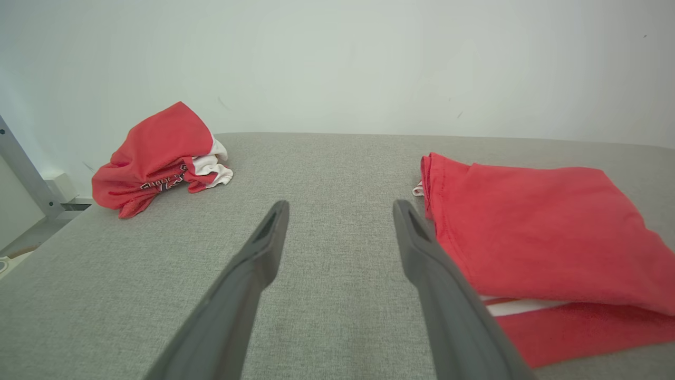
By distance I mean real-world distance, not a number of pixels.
measured distance the spot at pixel (372, 284) to the spot at pixel (403, 315) = 3.3 centimeters
the spot at pixel (266, 25)-the spot at pixel (372, 284) closer to camera = The spot at pixel (372, 284)
depth reading for the spot at pixel (403, 315) = 18.7 centimeters
camera depth of the spot at pixel (328, 203) = 28.2 centimeters
proximity winner the spot at pixel (333, 326) vs the spot at pixel (63, 87) = The spot at pixel (333, 326)
the spot at pixel (609, 354) distance to camera = 16.2 centimeters
